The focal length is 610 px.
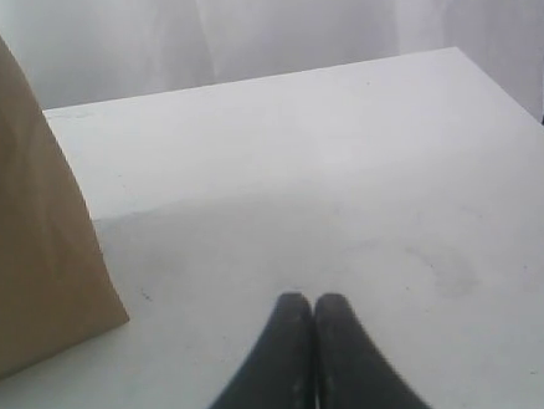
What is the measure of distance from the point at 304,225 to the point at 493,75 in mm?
500

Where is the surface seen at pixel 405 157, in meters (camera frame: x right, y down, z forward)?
(0.116, -0.041, 0.527)

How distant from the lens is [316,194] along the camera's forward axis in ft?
1.63

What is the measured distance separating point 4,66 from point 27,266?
115 mm

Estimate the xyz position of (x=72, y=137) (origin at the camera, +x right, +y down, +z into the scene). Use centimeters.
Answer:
(-21.3, -7.2, 66.5)

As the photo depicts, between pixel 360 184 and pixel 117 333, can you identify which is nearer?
pixel 117 333

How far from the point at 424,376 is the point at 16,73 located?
0.869 ft

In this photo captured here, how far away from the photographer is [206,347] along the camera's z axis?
37.0 cm

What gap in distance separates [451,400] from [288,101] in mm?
418

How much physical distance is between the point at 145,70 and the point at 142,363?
516mm

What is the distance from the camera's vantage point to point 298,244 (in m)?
0.44

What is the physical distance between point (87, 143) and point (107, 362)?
0.33 metres

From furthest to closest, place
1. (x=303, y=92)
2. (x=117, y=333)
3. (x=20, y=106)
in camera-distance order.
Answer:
1. (x=303, y=92)
2. (x=117, y=333)
3. (x=20, y=106)

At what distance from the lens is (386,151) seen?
1.772 ft

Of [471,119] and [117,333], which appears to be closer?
[117,333]

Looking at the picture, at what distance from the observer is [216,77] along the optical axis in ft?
2.67

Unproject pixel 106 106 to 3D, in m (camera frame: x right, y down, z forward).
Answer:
(-0.195, -0.116, 0.728)

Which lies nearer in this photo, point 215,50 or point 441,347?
point 441,347

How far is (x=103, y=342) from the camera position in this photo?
0.39 m

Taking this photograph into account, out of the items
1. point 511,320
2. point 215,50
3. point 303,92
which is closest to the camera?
point 511,320

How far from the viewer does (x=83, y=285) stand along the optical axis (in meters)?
0.38

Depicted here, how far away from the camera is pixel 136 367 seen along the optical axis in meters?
0.37

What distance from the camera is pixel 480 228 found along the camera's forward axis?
429 millimetres
